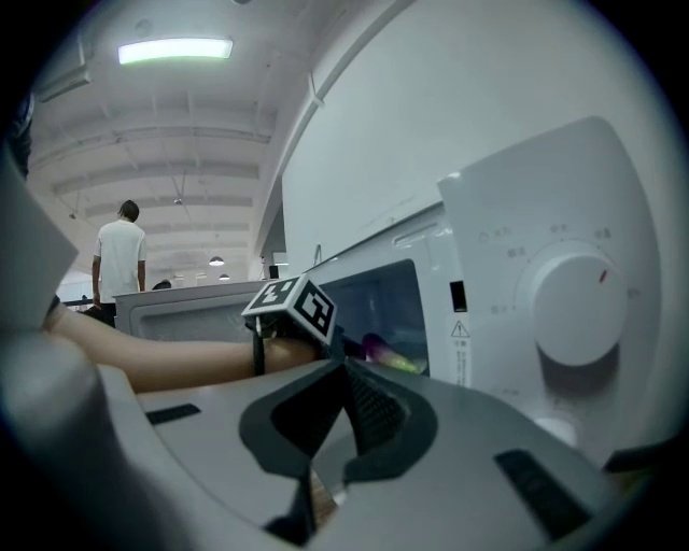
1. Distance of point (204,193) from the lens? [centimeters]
308 centimeters
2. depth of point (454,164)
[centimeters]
34 centimeters
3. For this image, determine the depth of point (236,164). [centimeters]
269 centimeters
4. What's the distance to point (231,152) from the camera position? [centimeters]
236 centimeters
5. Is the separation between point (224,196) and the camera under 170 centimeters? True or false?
False
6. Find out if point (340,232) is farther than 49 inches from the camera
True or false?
False
